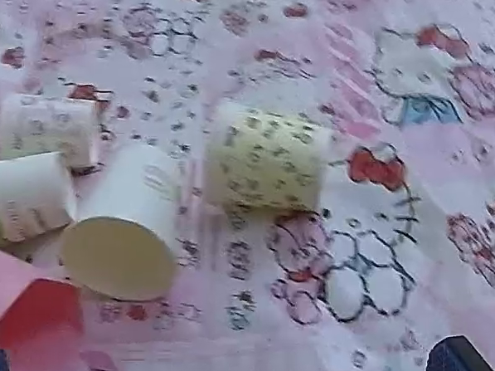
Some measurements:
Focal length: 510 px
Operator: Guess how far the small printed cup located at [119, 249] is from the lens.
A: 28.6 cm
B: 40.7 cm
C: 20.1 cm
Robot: A
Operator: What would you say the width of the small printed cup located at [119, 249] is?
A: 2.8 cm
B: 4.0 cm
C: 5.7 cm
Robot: C
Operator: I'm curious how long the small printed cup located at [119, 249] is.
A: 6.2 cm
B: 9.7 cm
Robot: B
